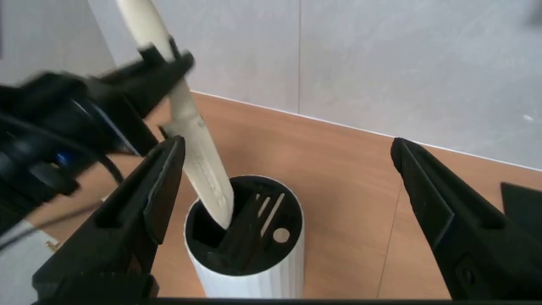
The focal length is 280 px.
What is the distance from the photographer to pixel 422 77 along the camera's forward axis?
0.601 meters

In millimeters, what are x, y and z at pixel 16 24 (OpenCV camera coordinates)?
(-727, -373, 807)

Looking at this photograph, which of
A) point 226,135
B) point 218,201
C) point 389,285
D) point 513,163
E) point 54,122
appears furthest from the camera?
point 226,135

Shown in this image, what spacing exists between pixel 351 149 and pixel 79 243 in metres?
0.718

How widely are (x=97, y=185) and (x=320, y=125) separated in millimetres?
616

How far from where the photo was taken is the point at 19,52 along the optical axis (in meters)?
0.829

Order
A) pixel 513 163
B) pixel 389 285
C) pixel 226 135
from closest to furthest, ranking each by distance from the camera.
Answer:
pixel 389 285 → pixel 513 163 → pixel 226 135

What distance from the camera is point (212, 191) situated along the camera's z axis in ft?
1.079

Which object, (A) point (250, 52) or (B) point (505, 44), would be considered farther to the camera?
(A) point (250, 52)

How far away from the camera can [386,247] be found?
0.523 metres

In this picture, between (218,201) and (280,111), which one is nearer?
(218,201)

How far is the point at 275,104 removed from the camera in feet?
2.795

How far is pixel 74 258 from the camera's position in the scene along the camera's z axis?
67 mm

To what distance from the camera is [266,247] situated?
0.319 m

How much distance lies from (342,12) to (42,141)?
0.596 m

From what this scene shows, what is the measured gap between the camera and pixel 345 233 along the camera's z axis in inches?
21.69

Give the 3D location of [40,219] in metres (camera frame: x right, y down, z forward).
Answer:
(-0.517, 0.153, 0.632)

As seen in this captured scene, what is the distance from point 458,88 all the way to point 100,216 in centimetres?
69.3

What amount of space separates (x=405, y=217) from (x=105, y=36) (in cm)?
113.1

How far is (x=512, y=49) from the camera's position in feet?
1.636

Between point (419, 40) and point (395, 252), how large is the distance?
0.426 metres

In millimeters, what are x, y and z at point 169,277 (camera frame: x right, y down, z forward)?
(-173, 222, 493)

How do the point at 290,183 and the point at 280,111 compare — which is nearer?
the point at 290,183
